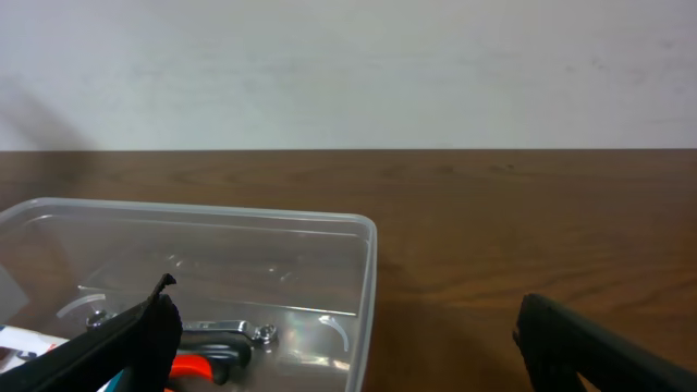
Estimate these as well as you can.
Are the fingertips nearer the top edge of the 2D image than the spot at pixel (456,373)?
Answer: yes
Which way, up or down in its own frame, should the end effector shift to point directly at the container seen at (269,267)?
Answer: down
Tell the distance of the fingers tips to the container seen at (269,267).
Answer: 22.1 cm
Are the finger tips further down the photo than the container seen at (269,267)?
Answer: yes
